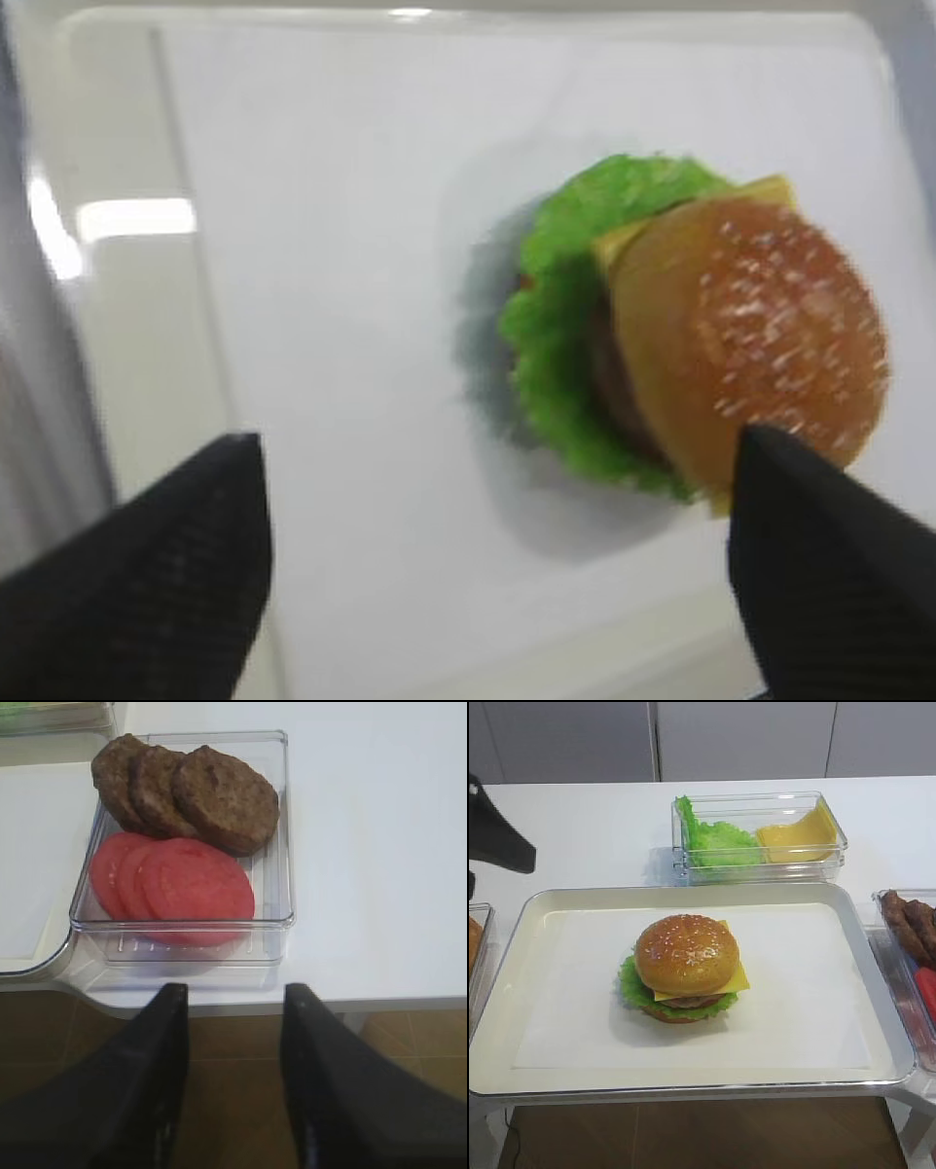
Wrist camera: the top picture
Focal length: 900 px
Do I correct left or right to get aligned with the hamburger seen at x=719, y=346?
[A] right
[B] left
[A]
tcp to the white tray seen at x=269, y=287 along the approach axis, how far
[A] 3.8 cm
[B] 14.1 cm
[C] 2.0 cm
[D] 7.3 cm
[B]
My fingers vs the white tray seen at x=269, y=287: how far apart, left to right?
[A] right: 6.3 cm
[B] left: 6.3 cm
[B]
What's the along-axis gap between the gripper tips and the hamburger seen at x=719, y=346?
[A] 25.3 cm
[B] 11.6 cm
[B]
